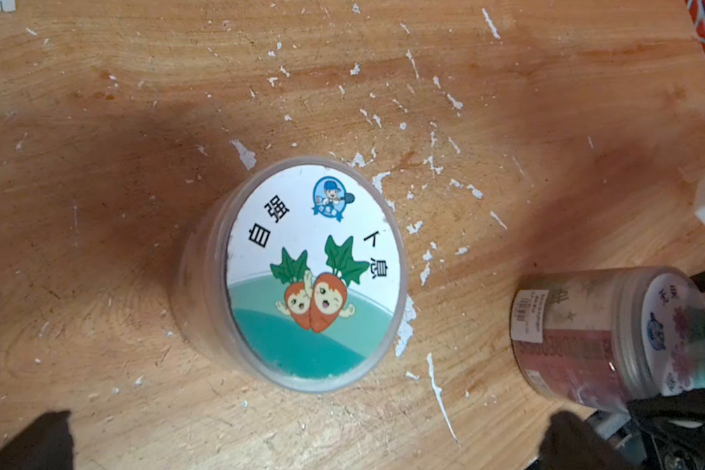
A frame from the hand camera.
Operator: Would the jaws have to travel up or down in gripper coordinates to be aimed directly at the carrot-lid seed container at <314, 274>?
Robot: down
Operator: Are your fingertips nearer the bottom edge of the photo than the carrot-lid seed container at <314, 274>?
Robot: yes
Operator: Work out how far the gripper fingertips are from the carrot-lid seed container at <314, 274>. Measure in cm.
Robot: 8.5
